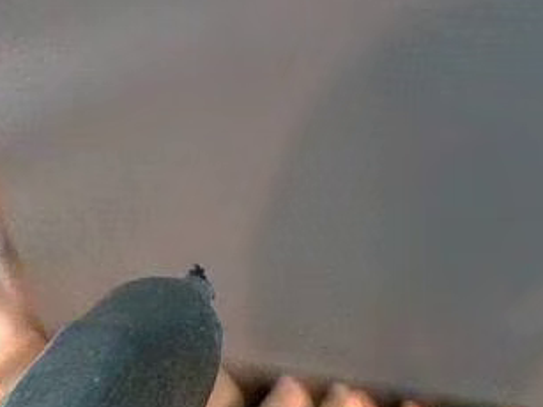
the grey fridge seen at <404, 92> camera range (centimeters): 28.8
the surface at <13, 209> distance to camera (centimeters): 41.4
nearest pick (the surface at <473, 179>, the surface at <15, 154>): surface at <473, 179>
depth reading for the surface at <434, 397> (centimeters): 35.3
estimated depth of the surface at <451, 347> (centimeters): 33.3
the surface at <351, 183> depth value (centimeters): 31.6
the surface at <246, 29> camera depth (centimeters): 30.7
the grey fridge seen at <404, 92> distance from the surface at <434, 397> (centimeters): 15.9
